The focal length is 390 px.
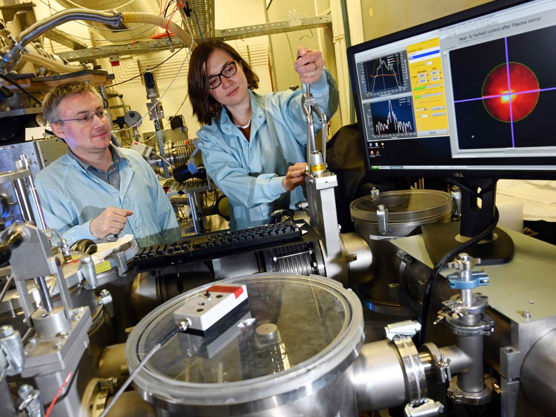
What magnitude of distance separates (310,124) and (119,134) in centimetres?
282

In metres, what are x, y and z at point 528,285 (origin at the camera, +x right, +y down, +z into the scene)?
(0.42, 0.13, 0.67)

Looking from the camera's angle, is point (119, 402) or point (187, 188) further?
point (187, 188)

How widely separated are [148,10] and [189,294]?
355 cm

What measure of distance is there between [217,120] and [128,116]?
963mm

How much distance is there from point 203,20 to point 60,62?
39.7 inches

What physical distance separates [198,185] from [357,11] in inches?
68.5

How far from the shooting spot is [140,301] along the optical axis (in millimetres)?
901

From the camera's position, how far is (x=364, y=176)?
4.39ft

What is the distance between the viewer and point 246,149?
5.58 ft

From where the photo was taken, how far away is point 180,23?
4.36 meters

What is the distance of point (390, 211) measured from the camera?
1065 millimetres

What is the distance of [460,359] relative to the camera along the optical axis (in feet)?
2.02

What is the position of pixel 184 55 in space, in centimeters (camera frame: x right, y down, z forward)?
(-148, -241, 617)

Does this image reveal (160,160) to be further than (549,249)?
Yes

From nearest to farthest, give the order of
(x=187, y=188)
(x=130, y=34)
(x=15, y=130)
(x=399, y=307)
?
(x=399, y=307) → (x=15, y=130) → (x=187, y=188) → (x=130, y=34)

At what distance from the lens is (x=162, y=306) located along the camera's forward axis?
2.25ft

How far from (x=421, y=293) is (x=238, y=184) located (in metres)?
0.92

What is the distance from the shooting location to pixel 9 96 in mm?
1701

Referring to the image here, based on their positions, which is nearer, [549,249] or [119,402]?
[119,402]

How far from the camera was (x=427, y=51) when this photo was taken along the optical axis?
84 cm

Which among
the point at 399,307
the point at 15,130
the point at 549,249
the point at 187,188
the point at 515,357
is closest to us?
the point at 515,357

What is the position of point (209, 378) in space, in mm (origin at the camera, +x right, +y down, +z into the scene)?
(-87, 216, 497)
